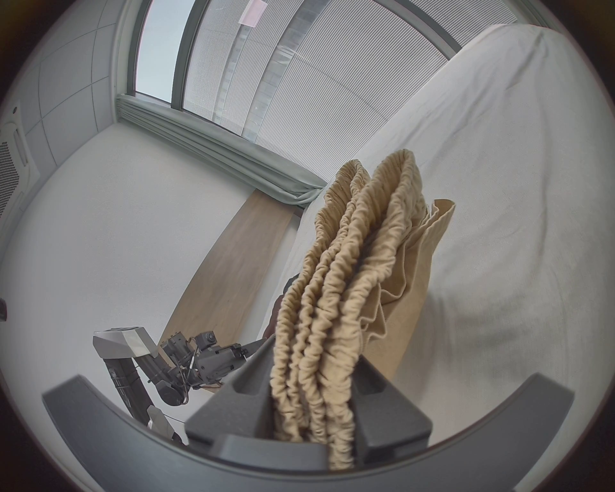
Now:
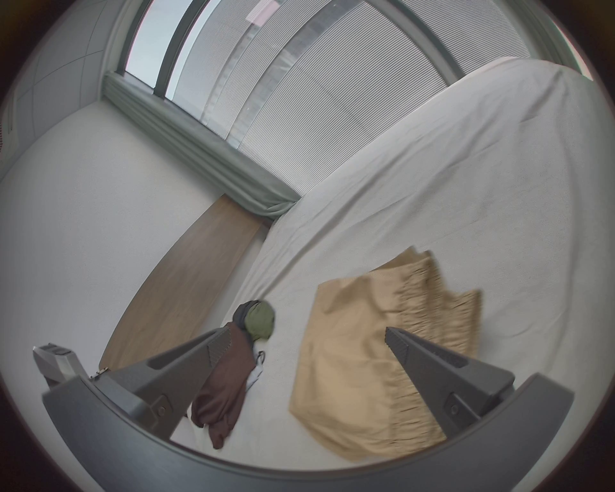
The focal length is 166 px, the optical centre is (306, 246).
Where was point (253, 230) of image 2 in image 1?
[287, 219]
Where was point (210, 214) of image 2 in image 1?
[246, 209]
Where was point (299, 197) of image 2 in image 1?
[325, 183]
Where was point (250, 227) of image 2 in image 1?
[284, 217]
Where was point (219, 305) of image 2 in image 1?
[265, 288]
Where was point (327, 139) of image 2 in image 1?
[344, 125]
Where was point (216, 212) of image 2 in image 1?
[251, 206]
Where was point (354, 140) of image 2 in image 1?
[369, 122]
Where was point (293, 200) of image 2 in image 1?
[321, 187]
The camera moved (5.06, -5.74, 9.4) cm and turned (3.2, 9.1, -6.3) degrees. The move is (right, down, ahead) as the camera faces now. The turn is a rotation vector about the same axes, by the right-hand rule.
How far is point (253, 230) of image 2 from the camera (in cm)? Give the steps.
Same point in image 1: (287, 219)
Lens distortion: small
Without the rotation = (287, 219) rotated by (-3.2, -9.1, 6.3) degrees = (263, 224)
Parallax in x = 263 - 253 = 10 px
Pixels from centre = 263 - 306 = -43 px
Depth = (focal length * move right - pixels from centre * move ahead) / parallax = (166 * 5.06 - (-43) * 9.4) / 10 = (839.96 - (-404.2)) / 10 = 1244.16 / 10 = 124.4 cm
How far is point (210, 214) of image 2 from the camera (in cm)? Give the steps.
Same point in image 1: (246, 209)
Lens distortion: too large to triangulate
Depth by eye ≈ 107.0 cm
